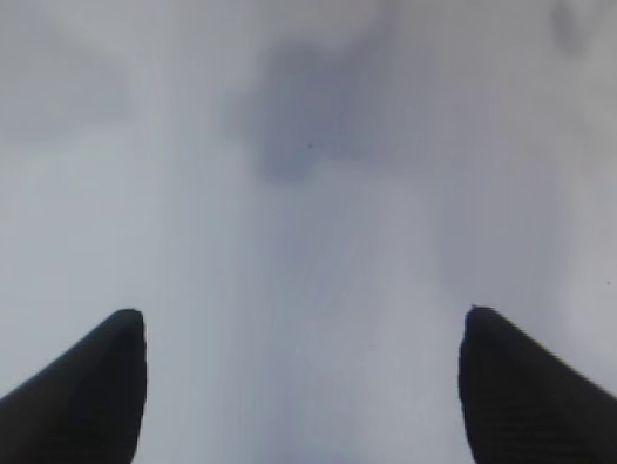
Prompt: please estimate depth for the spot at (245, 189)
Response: 264 mm

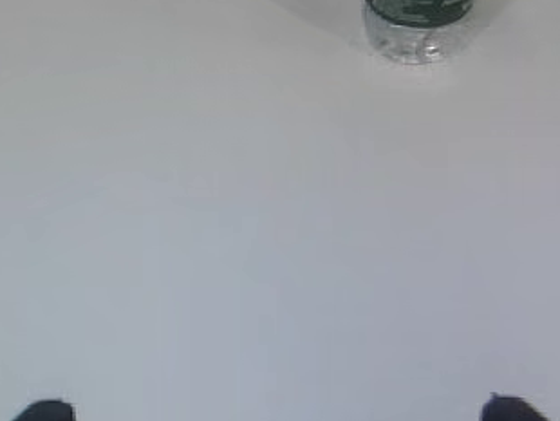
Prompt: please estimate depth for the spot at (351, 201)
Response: 433 mm

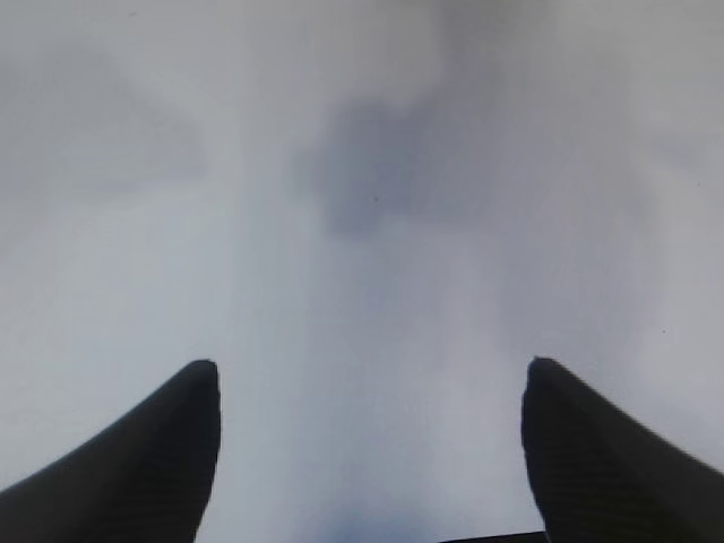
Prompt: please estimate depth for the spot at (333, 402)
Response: 272 mm

